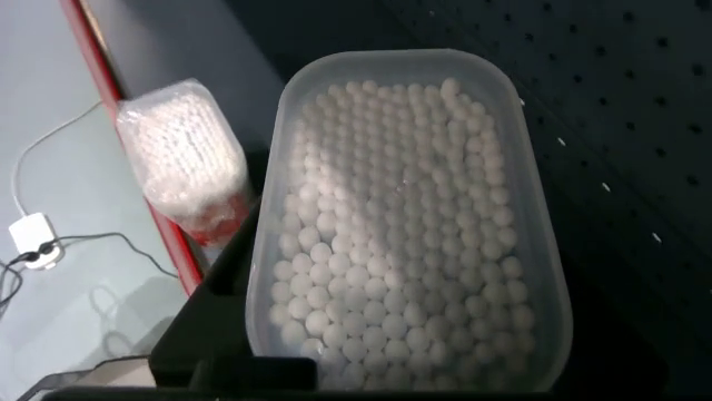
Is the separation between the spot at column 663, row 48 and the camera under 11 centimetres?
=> No
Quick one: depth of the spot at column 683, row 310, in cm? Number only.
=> 27.0
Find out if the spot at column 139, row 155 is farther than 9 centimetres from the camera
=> Yes
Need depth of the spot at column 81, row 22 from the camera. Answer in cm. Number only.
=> 38.6
